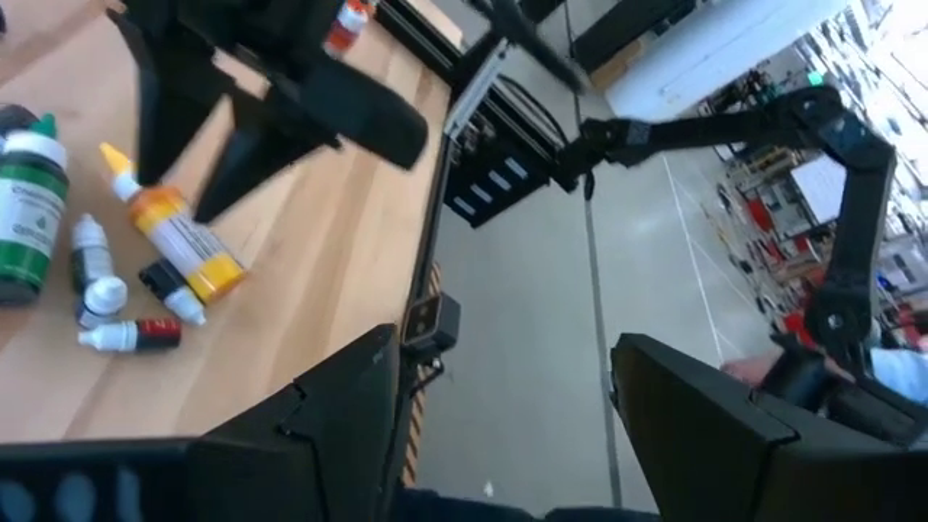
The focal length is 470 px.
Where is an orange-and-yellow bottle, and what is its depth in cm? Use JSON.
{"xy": [189, 245], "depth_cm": 29.5}
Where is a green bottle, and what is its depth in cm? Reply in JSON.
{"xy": [34, 160], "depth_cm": 25.4}
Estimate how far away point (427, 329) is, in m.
0.395
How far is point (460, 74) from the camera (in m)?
0.664
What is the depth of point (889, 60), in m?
3.549
